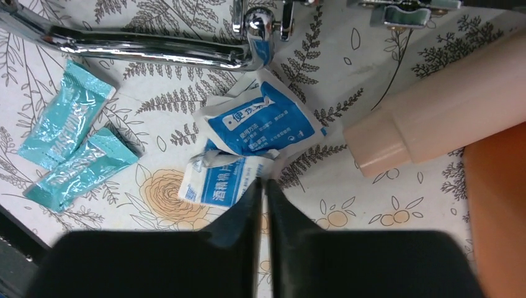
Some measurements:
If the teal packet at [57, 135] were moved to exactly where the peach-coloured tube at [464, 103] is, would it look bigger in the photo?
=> Yes
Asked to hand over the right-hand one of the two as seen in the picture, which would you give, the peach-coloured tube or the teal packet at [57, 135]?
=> The peach-coloured tube
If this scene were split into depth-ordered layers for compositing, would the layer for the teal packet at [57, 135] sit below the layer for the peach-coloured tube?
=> Yes
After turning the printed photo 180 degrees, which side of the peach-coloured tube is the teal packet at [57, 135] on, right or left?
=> Right
